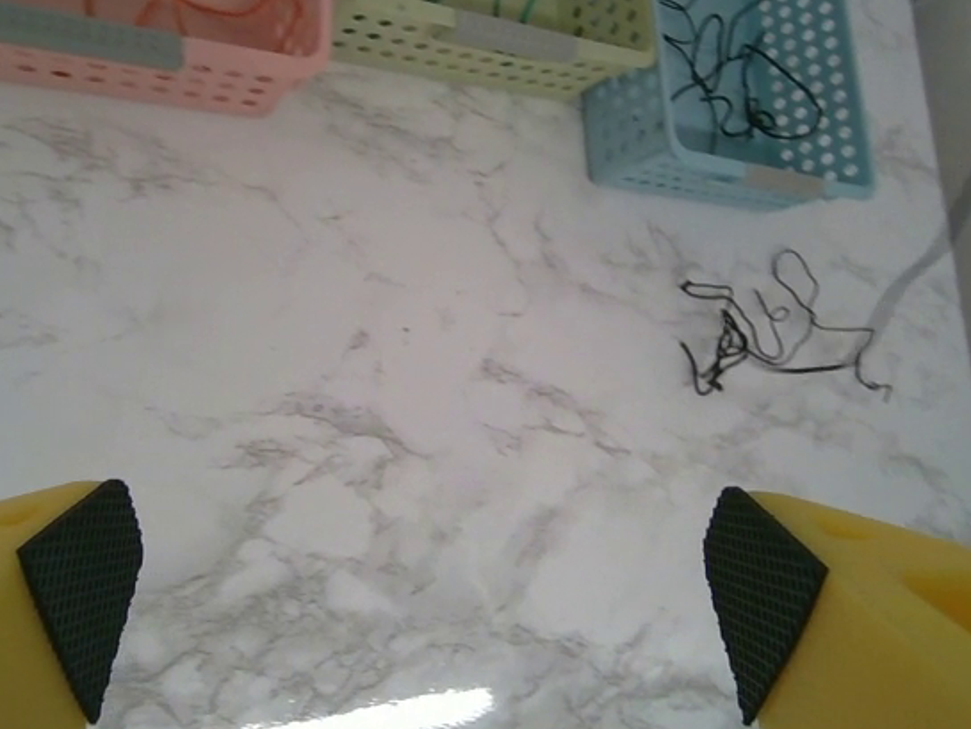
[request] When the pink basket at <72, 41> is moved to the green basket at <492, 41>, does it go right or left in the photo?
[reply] Right
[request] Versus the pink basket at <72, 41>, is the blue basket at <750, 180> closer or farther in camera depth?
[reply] Farther
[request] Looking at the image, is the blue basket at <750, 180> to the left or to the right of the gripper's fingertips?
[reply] Right
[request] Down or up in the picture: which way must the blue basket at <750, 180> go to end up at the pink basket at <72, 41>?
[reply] Up
